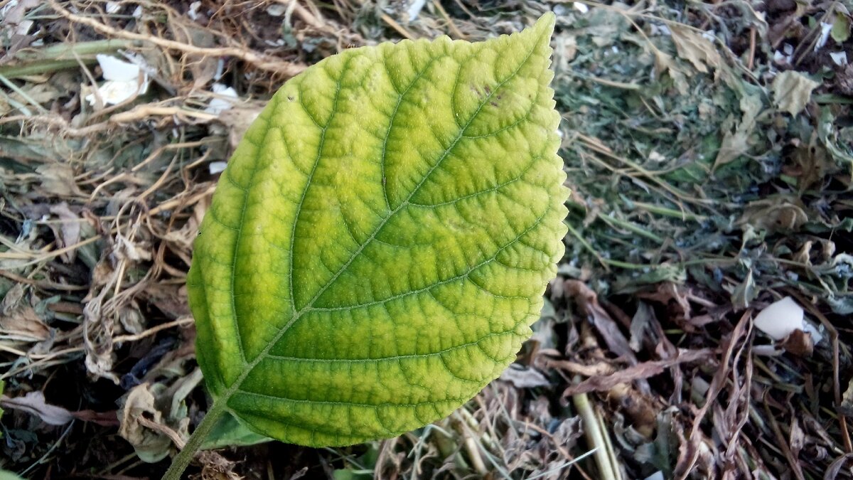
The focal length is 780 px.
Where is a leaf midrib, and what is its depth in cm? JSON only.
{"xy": [366, 243], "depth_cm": 19.1}
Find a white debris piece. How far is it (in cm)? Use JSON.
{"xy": [119, 80], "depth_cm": 27.2}
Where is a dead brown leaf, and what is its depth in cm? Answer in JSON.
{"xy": [636, 372], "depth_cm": 28.1}
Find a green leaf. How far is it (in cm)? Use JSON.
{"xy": [382, 239], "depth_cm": 19.0}
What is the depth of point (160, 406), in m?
0.24
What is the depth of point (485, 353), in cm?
19.2
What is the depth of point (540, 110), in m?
0.18
